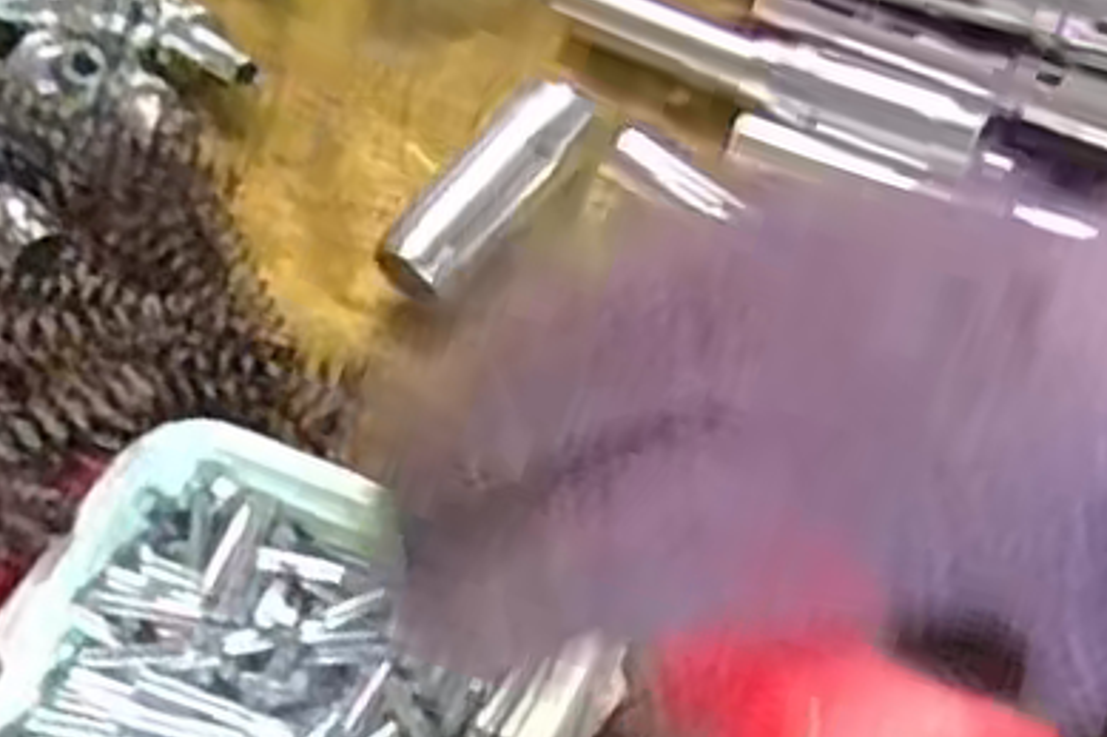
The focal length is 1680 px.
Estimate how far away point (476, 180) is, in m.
0.449
